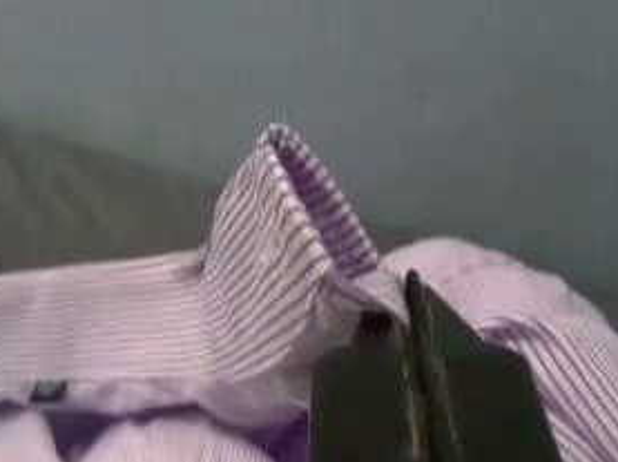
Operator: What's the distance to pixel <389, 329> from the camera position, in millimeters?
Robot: About 137 mm
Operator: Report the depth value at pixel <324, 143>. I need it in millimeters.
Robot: About 547 mm
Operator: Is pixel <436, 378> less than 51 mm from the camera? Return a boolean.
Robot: False
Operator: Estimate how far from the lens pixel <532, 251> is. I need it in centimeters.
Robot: About 51.5 cm
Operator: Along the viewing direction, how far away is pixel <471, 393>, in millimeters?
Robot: About 114 mm
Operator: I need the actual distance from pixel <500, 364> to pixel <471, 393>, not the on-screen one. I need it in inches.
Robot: About 0.3 in
